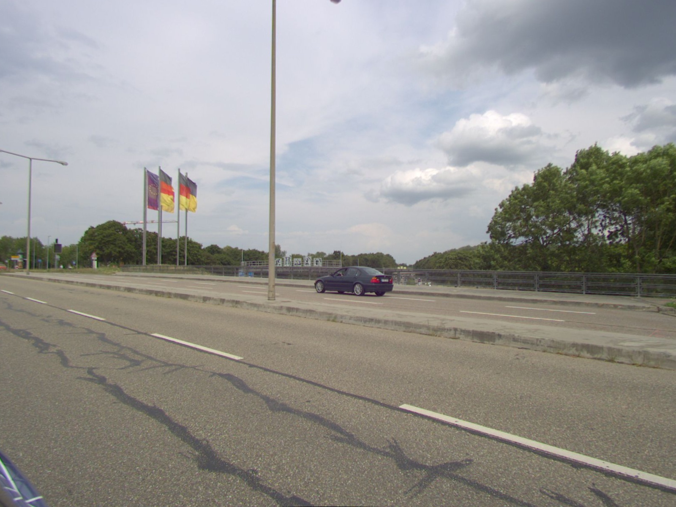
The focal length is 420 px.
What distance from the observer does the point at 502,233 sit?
25.5 metres

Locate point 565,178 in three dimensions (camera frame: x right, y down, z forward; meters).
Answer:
(11.84, -3.78, 22.02)

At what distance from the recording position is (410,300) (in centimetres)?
1850

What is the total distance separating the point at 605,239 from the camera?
23107 mm

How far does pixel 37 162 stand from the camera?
123 feet

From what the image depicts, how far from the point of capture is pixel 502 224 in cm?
2543

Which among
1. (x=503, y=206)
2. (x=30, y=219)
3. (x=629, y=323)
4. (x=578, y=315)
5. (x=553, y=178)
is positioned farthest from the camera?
(x=30, y=219)

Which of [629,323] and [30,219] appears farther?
[30,219]

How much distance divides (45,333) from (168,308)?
4690 millimetres

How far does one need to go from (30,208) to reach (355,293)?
3308 centimetres

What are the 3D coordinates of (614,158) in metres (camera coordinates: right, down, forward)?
(13.25, -4.44, 20.30)

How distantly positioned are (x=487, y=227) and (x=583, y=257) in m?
5.94

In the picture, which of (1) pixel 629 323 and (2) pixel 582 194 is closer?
(1) pixel 629 323

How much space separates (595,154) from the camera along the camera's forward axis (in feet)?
73.4

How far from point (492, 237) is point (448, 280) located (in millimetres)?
3967

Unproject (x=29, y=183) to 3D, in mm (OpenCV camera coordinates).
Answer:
(-27193, -6013, 36921)

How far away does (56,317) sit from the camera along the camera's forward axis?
11.4 m

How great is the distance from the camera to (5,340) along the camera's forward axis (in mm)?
8049

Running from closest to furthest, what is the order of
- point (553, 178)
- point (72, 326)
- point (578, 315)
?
point (72, 326), point (578, 315), point (553, 178)

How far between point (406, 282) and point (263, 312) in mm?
8911

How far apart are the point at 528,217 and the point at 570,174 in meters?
3.62

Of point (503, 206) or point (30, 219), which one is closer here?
point (503, 206)

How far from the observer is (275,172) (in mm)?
12635
